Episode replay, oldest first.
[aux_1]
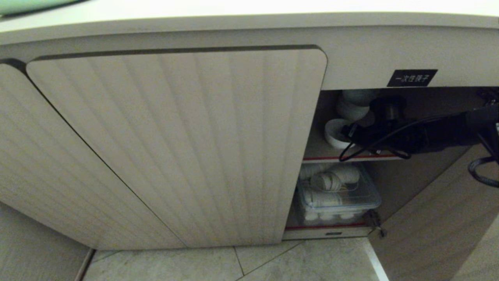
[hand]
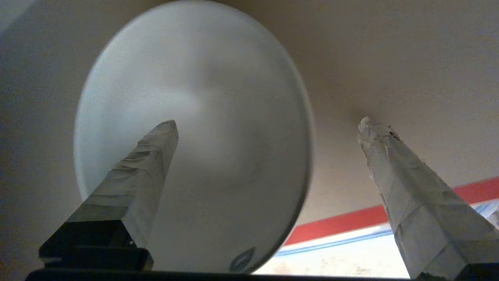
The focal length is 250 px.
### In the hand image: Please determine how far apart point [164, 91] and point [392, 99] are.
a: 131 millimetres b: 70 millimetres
a

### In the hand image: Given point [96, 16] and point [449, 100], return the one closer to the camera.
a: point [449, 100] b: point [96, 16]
a

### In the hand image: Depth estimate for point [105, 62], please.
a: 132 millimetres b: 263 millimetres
a

